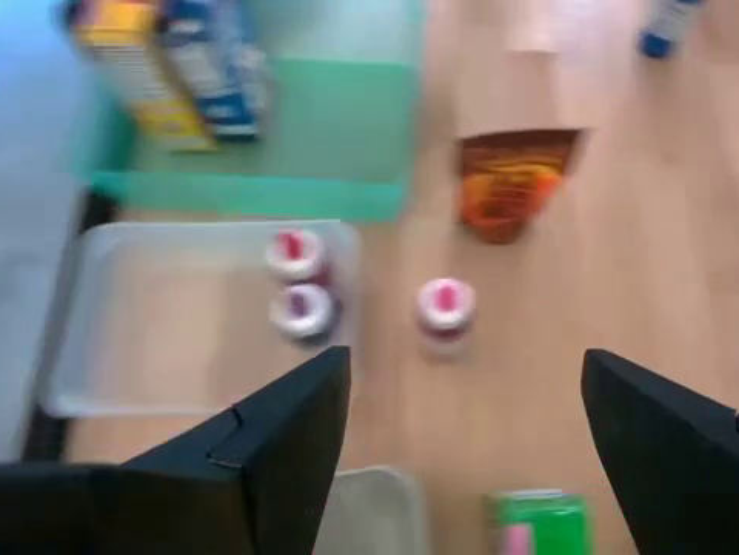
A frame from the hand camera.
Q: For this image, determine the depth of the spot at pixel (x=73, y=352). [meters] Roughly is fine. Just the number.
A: 0.35
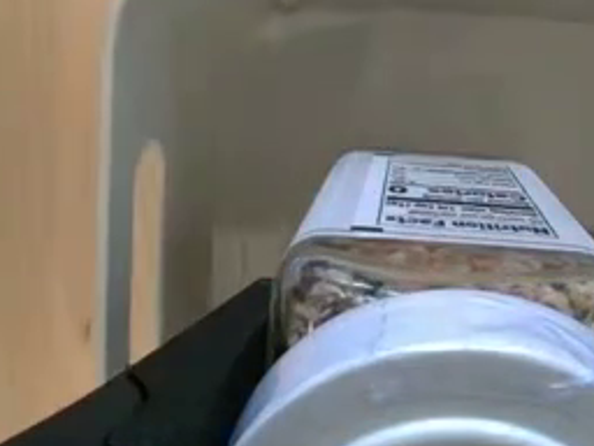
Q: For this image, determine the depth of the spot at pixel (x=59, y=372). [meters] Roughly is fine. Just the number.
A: 0.21
